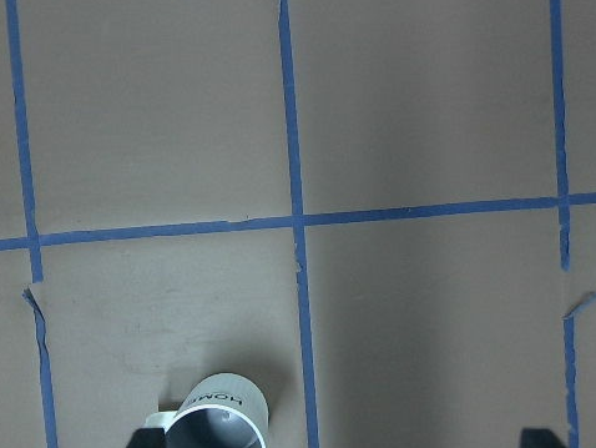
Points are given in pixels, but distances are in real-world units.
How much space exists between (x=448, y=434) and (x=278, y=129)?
319mm

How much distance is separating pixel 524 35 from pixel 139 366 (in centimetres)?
45.4

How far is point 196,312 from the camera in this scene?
522mm

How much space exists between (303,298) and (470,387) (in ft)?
0.568

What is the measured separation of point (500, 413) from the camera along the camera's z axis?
528 millimetres

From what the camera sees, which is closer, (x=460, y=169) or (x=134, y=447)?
(x=134, y=447)

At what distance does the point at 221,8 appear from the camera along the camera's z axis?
512mm

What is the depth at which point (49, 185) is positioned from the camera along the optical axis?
51.6 centimetres

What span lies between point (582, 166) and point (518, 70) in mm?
104

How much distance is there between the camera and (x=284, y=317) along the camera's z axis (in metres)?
0.523

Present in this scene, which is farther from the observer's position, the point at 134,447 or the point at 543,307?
the point at 543,307

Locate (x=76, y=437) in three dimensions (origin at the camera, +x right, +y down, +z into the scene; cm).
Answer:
(-20.3, 19.6, 52.5)

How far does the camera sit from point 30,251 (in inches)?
20.39

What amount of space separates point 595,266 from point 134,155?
0.427m

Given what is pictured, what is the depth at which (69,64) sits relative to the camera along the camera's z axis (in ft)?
1.680

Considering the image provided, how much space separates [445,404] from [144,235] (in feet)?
1.033

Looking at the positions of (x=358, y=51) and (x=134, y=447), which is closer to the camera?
(x=134, y=447)

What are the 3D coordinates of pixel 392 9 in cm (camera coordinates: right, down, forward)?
(8.3, -18.9, 51.3)

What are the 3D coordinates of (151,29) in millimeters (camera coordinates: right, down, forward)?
(-129, -171, 512)

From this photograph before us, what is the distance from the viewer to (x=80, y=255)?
1.702 feet

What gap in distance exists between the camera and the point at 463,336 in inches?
20.68
